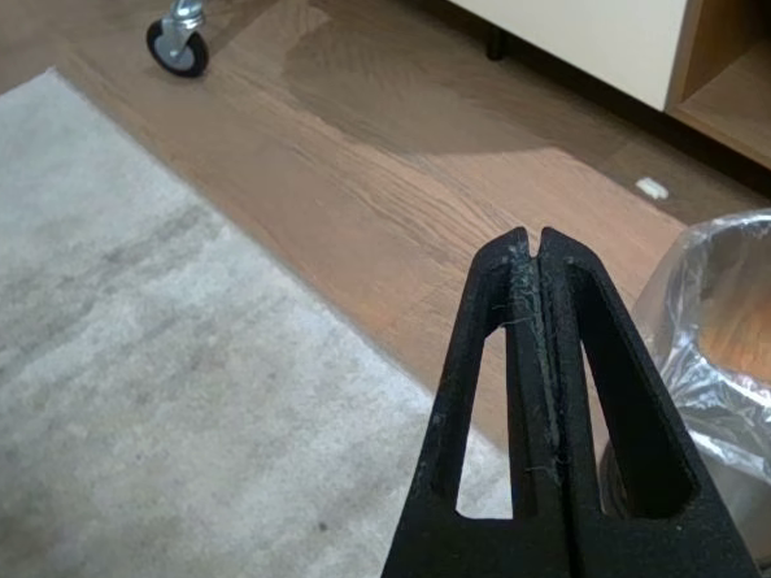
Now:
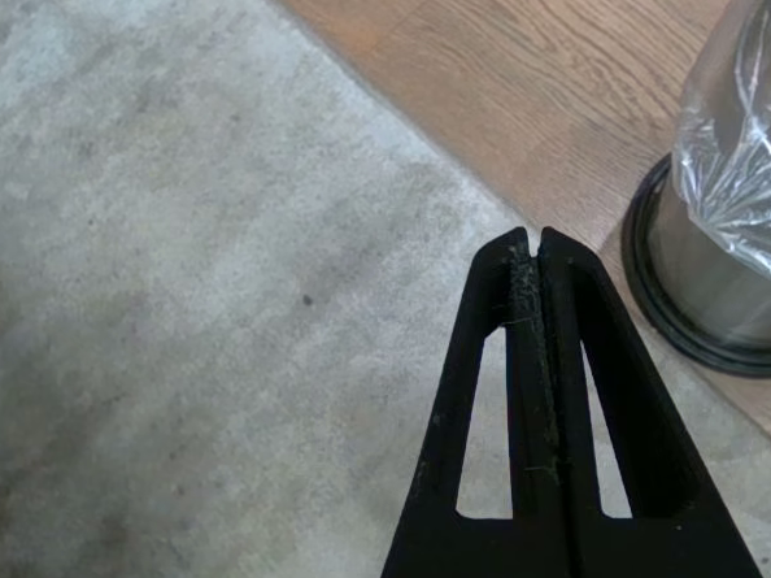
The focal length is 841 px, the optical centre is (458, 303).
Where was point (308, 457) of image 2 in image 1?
out of view
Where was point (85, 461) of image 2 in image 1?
out of view
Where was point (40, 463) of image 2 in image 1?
out of view
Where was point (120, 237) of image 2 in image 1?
[162, 470]
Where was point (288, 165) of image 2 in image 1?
[314, 414]
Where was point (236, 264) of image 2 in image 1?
[262, 494]
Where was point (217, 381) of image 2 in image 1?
out of view
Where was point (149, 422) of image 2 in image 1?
out of view
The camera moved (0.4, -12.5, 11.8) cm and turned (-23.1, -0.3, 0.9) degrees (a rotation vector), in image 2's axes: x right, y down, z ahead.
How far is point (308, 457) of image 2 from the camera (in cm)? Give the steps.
Same point in image 1: out of view, so can't triangulate
Depth ≈ 73.7 cm
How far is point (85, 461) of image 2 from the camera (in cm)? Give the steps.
Same point in image 1: out of view, so can't triangulate
Depth ≈ 74.3 cm
